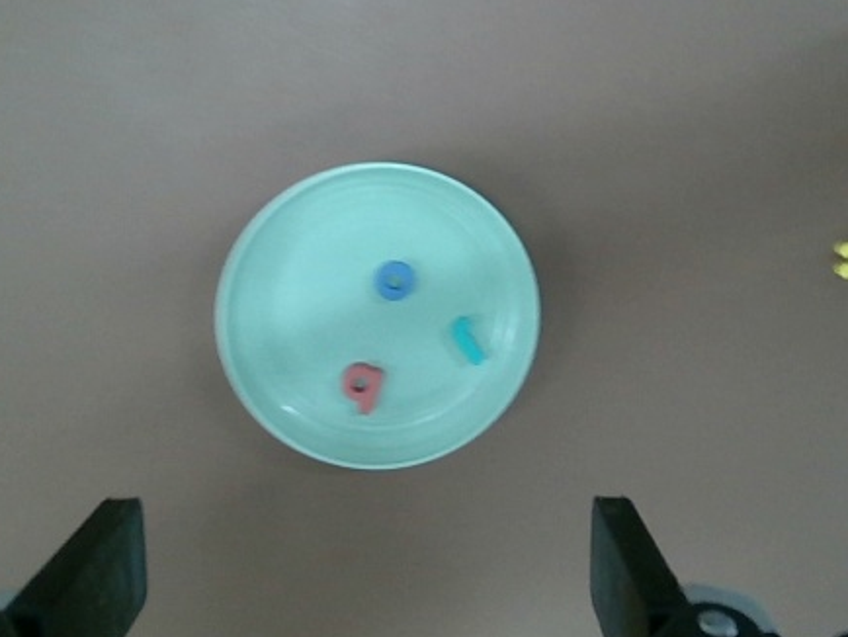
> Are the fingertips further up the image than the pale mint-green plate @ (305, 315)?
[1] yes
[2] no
2
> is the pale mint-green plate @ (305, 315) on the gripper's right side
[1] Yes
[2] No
2
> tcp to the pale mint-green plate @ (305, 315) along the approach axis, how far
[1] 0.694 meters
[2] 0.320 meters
2
